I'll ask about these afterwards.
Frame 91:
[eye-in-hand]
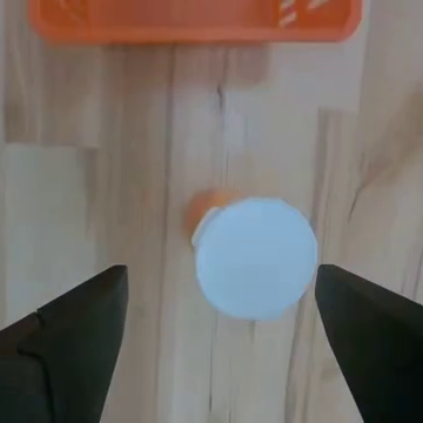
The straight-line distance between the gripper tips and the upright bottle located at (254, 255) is 3 cm.
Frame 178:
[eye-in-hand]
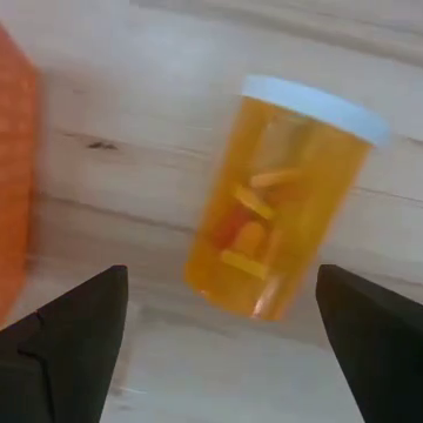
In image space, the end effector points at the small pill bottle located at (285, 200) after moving up.
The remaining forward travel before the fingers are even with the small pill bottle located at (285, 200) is 3 cm.
